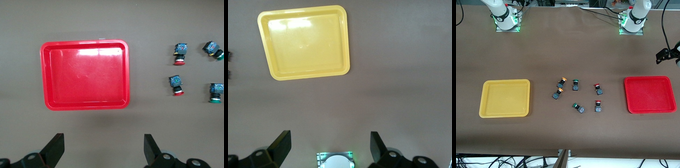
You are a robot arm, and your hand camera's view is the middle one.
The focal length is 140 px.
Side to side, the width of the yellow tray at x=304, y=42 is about 13.2 inches.
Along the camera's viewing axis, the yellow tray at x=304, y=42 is 21.9 inches out.
